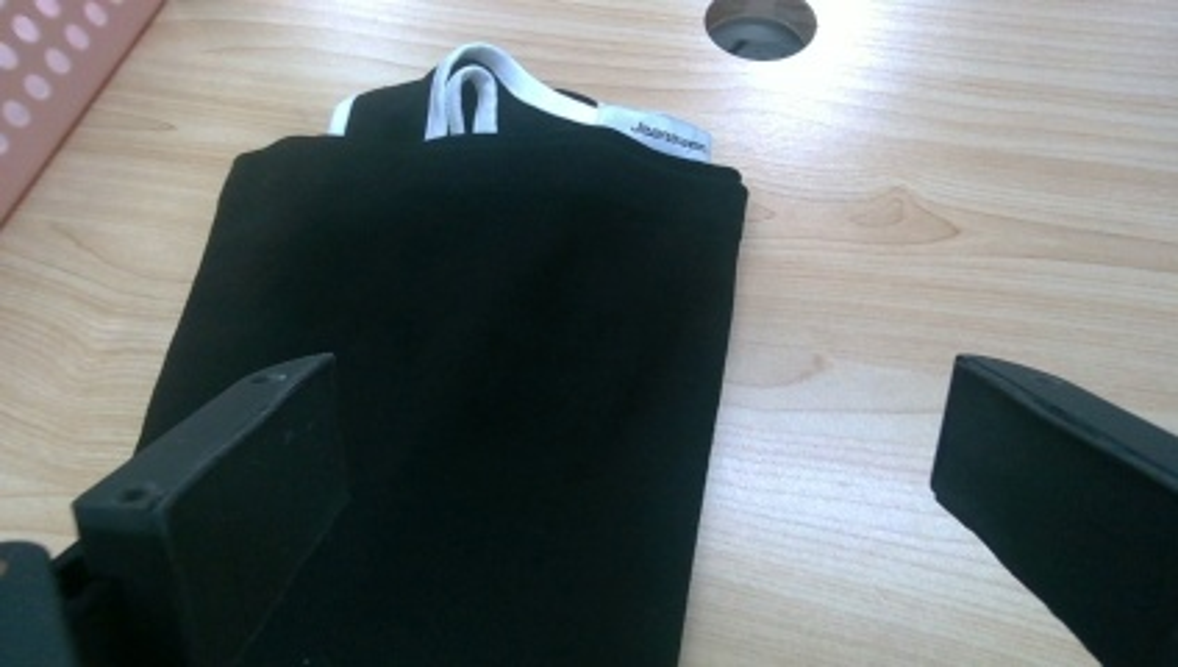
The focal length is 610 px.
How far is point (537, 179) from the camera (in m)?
0.20
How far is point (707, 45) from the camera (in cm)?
26.4
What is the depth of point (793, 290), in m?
0.21
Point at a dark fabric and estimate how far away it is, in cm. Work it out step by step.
Pixel: (504, 268)
Edges: (173, 347), (708, 431)
Span in pixels = sqrt((708 - 173)**2 + (431 - 347)**2) = 542 px
Real span ~ 18.3 cm
Depth = focal length * real span / span in pixels = 610 * 18.3 / 542 = 20.6 cm
